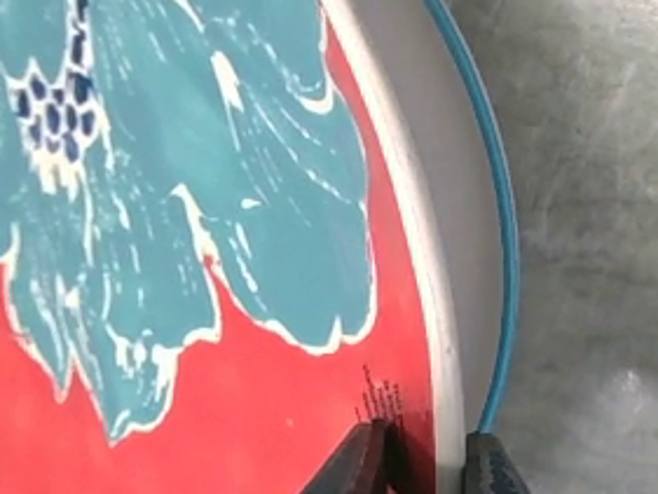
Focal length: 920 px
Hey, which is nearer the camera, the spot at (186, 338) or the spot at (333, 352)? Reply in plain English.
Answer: I'd say the spot at (333, 352).
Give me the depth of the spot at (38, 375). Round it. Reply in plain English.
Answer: It's roughly 24 centimetres from the lens.
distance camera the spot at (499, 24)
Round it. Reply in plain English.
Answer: Depth: 20 centimetres.
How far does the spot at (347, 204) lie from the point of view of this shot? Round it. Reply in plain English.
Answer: Its depth is about 17 centimetres.
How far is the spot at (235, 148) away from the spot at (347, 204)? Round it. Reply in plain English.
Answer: Roughly 3 centimetres in a straight line.
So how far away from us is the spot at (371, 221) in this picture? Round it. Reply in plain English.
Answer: Somewhere near 16 centimetres.
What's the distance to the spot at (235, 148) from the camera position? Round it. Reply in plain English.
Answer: Around 19 centimetres.
